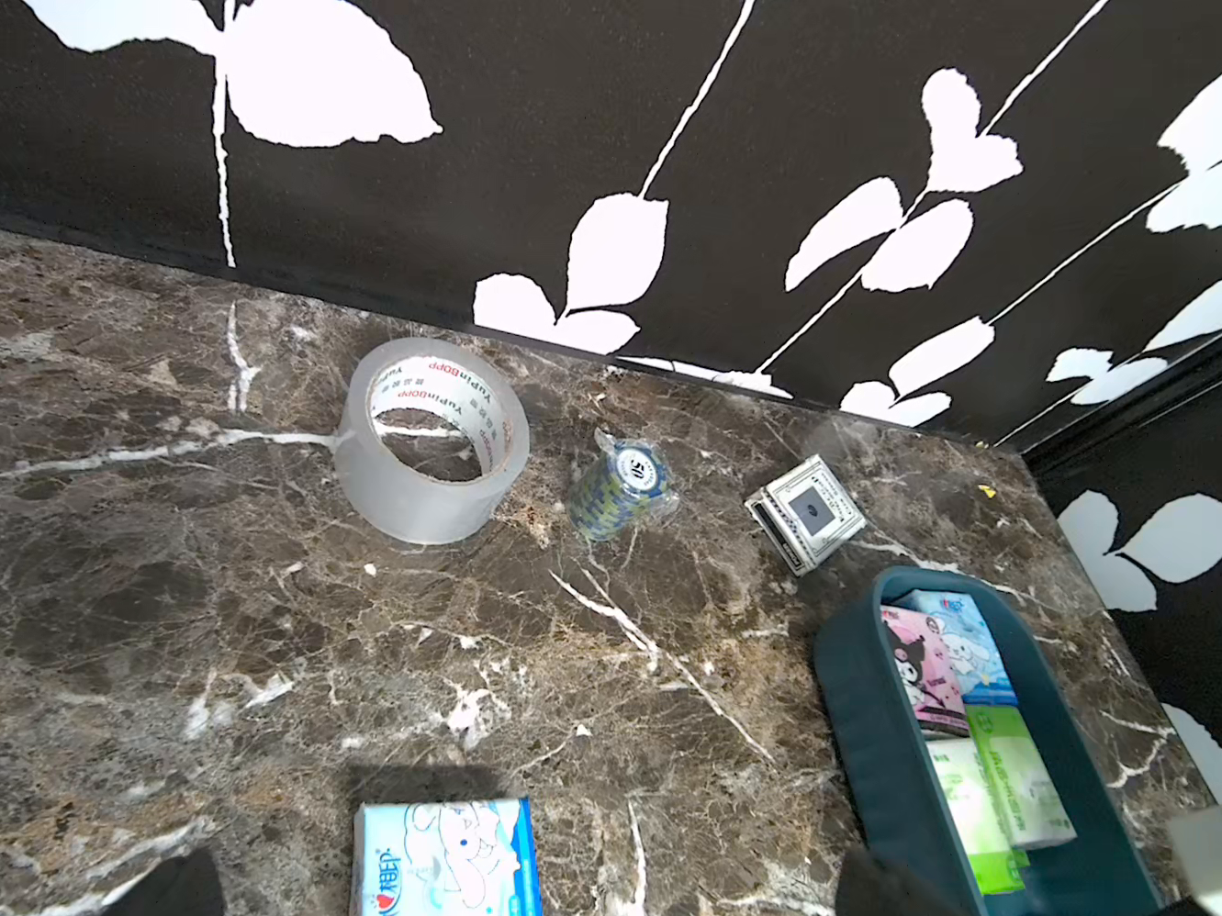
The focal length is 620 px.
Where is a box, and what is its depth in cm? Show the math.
Position in the image: (448, 897)
Endpoints: (352, 891), (536, 870)
Span in the image = √((536 − 352)² + (891 − 870)²) = 185 px
Real span ≈ 7.3 cm
Depth = focal length × real span ÷ span in the image = 620 × 7.3 ÷ 185 = 24.5 cm
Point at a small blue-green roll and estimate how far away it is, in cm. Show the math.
Position in the image: (625, 479)
Endpoints: (574, 523), (658, 455)
Span in the image = √((658 − 574)² + (523 − 455)²) = 108 px
Real span ≈ 6.3 cm
Depth = focal length × real span ÷ span in the image = 620 × 6.3 ÷ 108 = 36.2 cm
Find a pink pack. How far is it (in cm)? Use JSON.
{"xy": [913, 629], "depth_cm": 38.6}
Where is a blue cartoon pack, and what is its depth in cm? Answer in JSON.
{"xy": [987, 690], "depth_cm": 39.0}
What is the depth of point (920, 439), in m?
0.640
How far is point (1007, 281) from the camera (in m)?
0.517
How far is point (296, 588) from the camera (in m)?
0.296
